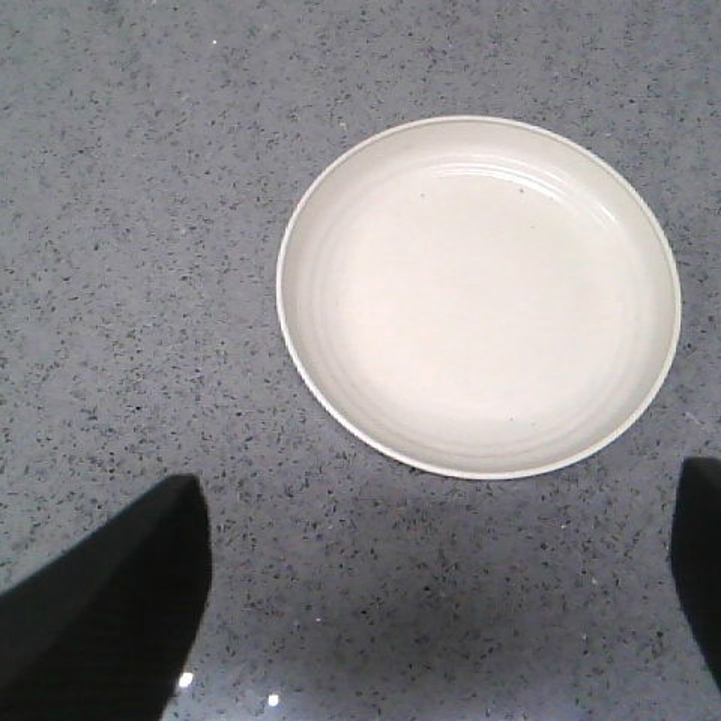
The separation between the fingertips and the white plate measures 266 mm.
